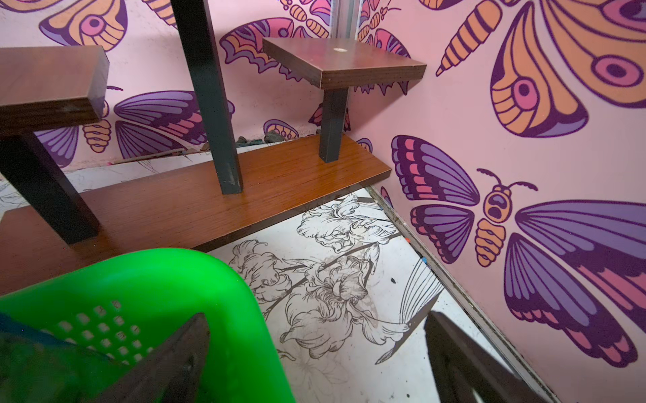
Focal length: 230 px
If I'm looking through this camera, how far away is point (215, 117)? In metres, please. 0.239
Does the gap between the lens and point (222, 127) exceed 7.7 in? yep
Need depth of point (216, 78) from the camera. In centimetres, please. 21.8
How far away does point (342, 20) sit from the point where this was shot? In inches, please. 14.8
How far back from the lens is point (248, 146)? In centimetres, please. 42.1
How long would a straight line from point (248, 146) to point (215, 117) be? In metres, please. 0.184
